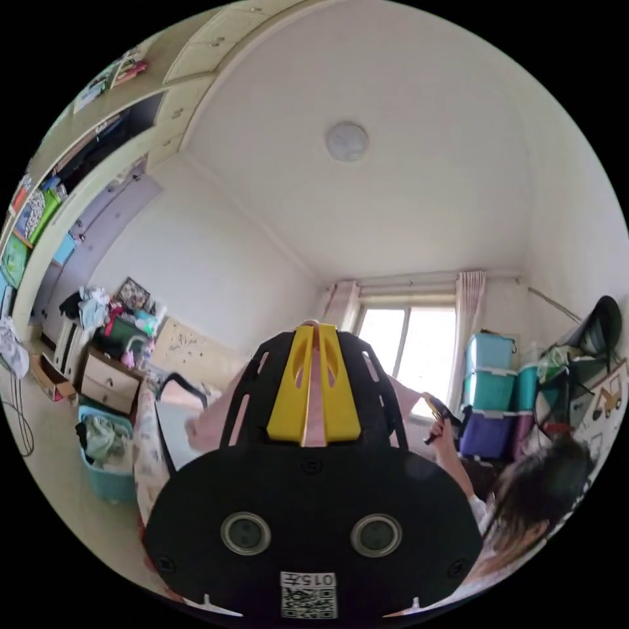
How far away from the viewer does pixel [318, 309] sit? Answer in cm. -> Maybe 304.6 centimetres.
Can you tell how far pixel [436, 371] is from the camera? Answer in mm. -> I'd say 1834 millimetres.
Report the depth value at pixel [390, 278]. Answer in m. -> Maybe 2.605 metres.
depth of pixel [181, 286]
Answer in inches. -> It's roughly 66.1 inches from the lens.
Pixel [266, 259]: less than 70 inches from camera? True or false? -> False
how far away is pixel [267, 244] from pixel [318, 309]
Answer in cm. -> Around 130.6 centimetres, point to point.
